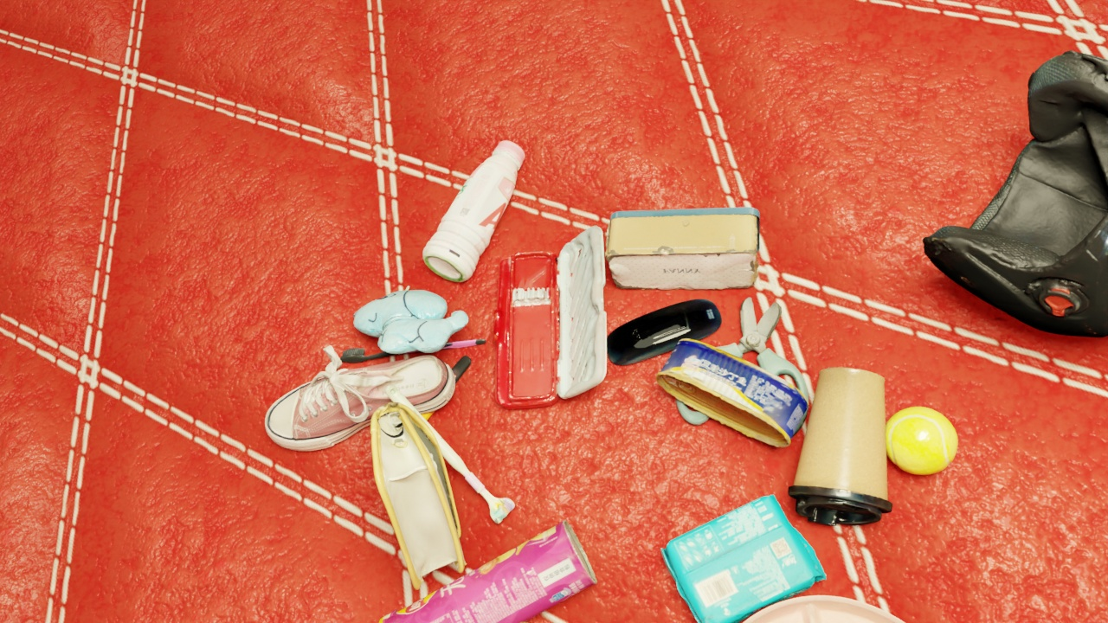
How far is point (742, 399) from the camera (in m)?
0.782
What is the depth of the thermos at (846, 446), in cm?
75.8
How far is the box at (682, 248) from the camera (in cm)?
90.2
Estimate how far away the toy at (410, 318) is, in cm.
94.9
